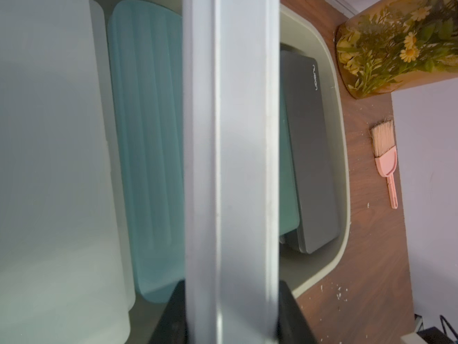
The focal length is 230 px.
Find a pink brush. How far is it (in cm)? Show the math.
Location: (384, 147)
Edges: (381, 123), (391, 207)
Span in the image = √((391 - 381)² + (207 - 123)²) = 85 px
True span ≈ 19.4 cm
Distance from the camera = focal length · true span / span in the image = 230 · 19.4 / 85 = 52.5 cm
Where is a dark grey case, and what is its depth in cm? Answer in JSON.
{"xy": [317, 230], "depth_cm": 25.8}
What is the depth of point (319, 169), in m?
0.275
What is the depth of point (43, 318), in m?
0.126
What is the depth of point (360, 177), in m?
0.471
